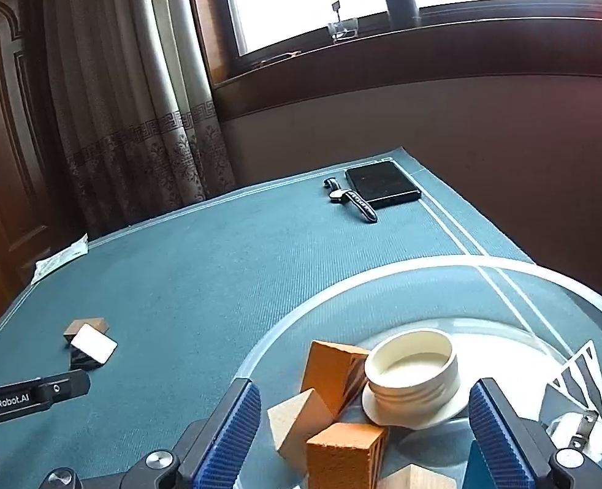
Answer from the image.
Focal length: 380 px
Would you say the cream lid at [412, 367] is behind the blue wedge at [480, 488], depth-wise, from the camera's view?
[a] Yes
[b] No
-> a
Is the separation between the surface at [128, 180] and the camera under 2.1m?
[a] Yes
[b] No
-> a
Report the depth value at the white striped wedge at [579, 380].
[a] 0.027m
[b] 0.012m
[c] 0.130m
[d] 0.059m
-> c
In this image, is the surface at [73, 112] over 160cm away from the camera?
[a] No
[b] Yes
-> a
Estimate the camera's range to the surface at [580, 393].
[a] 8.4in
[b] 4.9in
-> b
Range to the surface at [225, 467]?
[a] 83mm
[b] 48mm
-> a
